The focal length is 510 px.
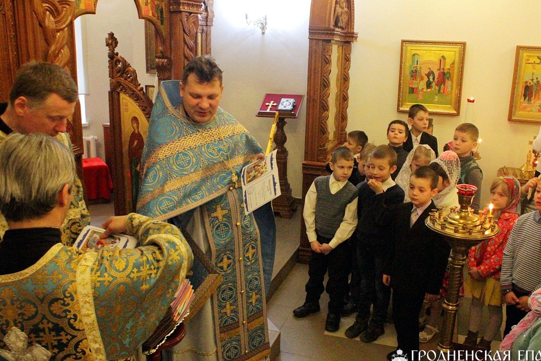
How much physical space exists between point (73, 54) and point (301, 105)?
4732 mm

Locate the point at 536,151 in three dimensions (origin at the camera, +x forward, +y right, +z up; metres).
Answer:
(5.78, 3.07, 0.33)

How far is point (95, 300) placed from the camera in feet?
4.62

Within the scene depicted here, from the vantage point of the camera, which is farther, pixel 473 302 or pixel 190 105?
pixel 473 302

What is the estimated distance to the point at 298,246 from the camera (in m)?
5.43

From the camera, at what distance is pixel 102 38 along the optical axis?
8115 mm

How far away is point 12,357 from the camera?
4.51ft

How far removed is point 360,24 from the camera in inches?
270

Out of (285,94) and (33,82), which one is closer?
(33,82)

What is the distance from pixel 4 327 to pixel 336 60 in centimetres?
479

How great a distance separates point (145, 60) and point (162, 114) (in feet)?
18.1

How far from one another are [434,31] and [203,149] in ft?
15.9

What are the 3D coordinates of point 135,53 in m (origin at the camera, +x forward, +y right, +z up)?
(7.99, -2.11, 1.98)

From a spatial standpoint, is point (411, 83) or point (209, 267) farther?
point (411, 83)

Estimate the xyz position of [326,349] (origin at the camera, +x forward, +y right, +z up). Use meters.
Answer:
(3.80, 0.42, -1.26)

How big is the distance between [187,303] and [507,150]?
18.6 feet

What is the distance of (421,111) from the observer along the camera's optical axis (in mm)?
5213

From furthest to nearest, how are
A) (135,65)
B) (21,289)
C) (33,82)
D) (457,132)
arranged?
1. (135,65)
2. (457,132)
3. (33,82)
4. (21,289)

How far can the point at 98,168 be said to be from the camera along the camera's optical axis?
23.5 feet

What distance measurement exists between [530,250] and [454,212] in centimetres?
79

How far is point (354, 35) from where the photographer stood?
244 inches

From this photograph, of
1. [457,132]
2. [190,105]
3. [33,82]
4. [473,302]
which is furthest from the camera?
[457,132]

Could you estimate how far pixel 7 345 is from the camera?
1385mm
